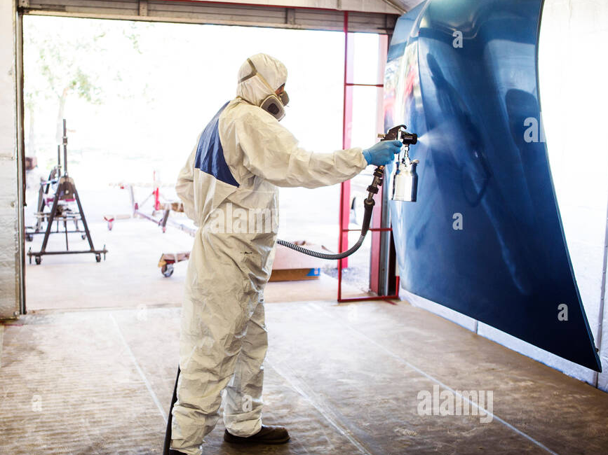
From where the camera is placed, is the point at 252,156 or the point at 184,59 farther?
the point at 184,59

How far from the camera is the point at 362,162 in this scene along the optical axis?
111 inches

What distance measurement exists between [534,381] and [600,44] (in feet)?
6.16

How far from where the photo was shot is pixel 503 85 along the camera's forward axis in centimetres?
285

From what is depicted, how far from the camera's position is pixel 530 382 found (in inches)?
169

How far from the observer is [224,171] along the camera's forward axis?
9.59 feet

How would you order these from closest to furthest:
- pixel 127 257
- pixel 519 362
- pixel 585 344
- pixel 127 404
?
pixel 585 344, pixel 127 404, pixel 519 362, pixel 127 257

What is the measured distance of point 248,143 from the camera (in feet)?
9.27

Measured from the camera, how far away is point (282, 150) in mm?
2795

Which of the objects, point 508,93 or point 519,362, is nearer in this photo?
point 508,93

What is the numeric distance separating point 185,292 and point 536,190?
1402 mm

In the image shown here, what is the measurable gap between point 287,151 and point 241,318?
2.27ft

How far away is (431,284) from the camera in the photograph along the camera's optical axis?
3.44 meters

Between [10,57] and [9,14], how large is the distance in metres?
0.30

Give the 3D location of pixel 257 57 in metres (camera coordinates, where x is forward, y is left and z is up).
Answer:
(3.03, 0.19, 0.68)

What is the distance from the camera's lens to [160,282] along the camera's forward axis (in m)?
6.89

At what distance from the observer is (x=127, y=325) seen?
5.30m

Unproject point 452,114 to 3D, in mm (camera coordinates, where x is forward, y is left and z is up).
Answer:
(3121, -601, 459)

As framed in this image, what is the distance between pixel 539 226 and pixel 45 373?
284cm

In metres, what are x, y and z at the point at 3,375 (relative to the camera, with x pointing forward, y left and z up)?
(4.11, 1.70, -0.84)

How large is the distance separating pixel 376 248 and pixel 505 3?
3821mm

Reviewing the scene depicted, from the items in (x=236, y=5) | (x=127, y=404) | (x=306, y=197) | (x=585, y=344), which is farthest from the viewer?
(x=306, y=197)

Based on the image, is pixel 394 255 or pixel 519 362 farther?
pixel 394 255
